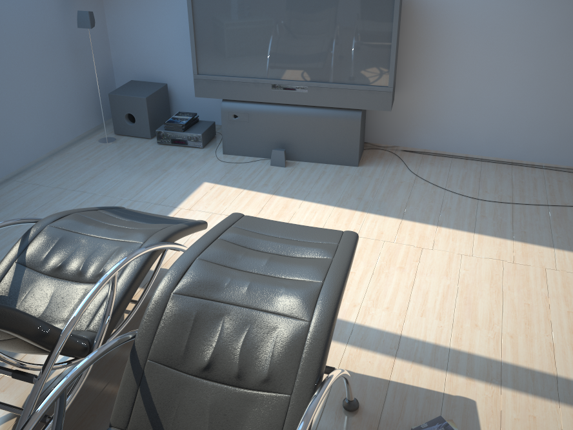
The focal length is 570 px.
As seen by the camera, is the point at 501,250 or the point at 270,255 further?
the point at 501,250

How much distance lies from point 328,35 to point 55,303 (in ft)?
9.56

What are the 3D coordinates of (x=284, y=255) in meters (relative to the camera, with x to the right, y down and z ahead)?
(-0.01, 0.17, 2.42)

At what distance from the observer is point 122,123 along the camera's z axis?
17.9ft

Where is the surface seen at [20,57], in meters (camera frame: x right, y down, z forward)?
(-2.12, -1.26, 4.60)

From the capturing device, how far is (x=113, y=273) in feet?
7.67

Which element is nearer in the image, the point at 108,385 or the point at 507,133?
the point at 108,385

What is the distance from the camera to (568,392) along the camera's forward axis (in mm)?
2617

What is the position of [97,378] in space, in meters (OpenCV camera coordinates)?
(-0.89, 0.77, 2.74)

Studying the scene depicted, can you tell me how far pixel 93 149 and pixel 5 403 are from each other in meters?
3.36

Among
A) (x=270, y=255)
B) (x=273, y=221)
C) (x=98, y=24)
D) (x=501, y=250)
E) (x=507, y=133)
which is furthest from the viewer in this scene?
(x=98, y=24)

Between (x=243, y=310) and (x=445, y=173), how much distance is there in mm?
3043

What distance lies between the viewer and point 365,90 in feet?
14.9

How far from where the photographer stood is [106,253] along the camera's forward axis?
2.75m

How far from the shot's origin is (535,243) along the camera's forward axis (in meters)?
3.75

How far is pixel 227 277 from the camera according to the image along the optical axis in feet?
7.42

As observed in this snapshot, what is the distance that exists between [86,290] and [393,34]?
2.95 m

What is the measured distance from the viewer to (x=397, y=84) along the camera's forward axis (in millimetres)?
4881

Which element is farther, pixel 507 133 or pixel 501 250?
pixel 507 133

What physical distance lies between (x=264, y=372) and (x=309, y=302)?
298mm

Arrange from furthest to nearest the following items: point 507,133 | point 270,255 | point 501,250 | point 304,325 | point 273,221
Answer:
point 507,133, point 501,250, point 273,221, point 270,255, point 304,325

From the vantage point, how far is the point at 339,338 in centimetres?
296

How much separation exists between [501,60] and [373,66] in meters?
1.03
